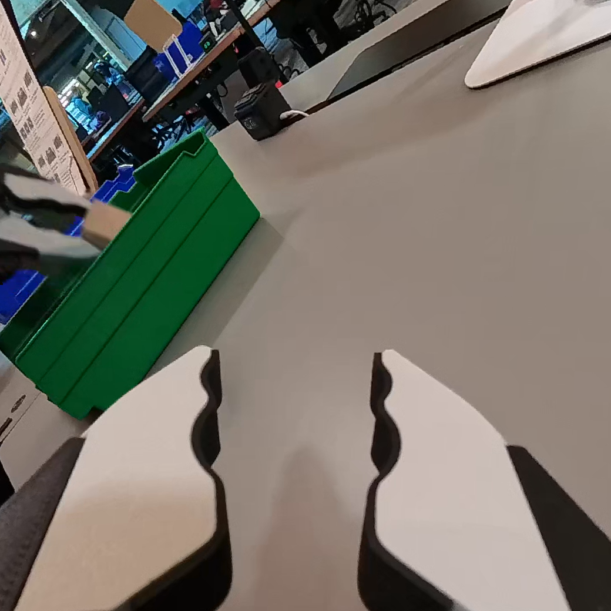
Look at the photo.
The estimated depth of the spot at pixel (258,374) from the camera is 0.33 m.
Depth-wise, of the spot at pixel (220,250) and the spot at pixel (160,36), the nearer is the spot at pixel (220,250).
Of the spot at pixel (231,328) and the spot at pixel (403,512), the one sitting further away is the spot at pixel (231,328).
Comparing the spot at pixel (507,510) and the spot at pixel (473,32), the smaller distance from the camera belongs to the spot at pixel (507,510).
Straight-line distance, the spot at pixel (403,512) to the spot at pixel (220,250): 0.45 m.
